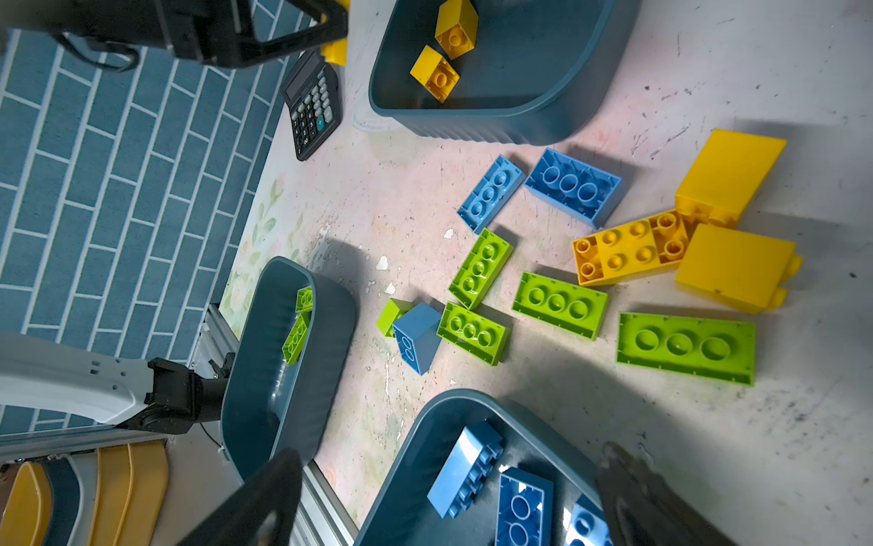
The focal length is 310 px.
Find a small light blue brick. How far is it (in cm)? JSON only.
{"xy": [416, 336], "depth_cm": 27.3}
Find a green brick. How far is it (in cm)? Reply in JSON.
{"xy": [707, 347], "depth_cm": 17.4}
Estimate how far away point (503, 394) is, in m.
0.251
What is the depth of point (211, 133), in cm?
64.7
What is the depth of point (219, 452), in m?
0.558
